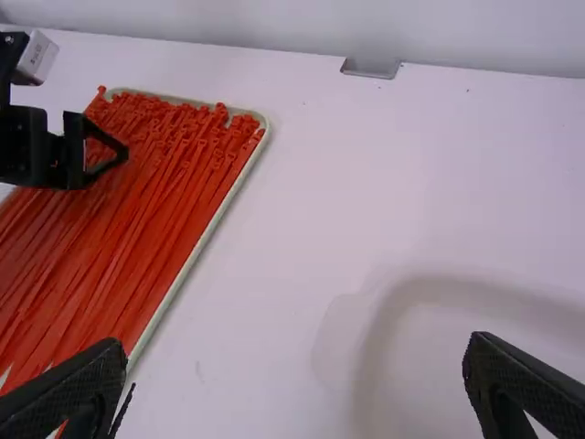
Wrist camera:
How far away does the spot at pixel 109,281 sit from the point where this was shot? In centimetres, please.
32.2 centimetres
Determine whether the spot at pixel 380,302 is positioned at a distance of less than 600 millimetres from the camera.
Yep
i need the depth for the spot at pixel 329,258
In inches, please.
11.8 inches
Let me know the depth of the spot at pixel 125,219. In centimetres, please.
35.1 centimetres
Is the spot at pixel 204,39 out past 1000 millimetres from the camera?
Nope
